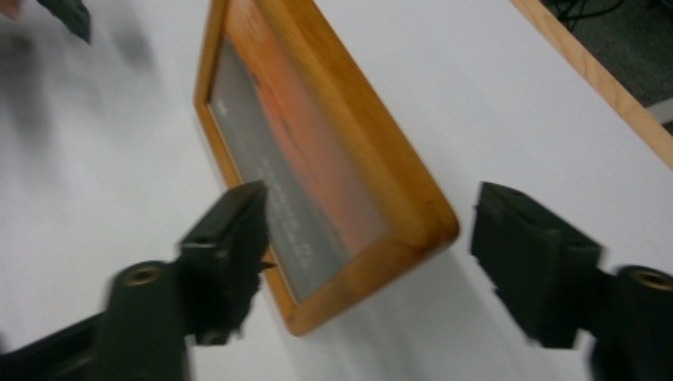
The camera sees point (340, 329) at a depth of 0.196 m.
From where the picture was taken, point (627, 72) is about 1.225 m away.
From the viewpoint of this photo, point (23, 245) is 0.203 m away.
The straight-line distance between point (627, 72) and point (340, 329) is 1.546 m.
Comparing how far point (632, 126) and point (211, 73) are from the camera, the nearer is point (211, 73).
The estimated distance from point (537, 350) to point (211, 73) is 0.253 m.
